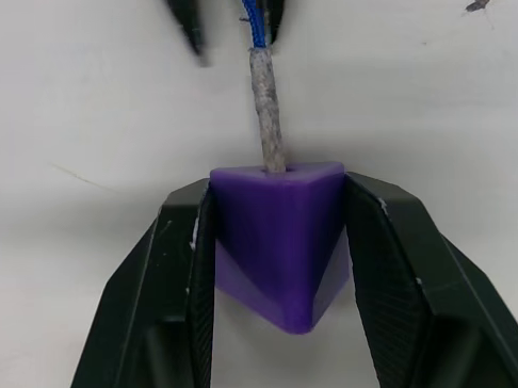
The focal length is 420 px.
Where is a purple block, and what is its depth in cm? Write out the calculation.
Pixel: (282, 257)
Edge pixels: (277, 175), (285, 330)
Size in the image = √((285 − 277)² + (330 − 175)²) = 155 px
Physical size ≈ 3.0 cm
Depth = focal length × physical size ÷ size in the image = 420 × 3.0 ÷ 155 = 8.1 cm
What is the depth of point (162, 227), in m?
0.07
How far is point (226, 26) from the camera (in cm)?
10.9
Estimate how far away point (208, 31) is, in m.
0.11
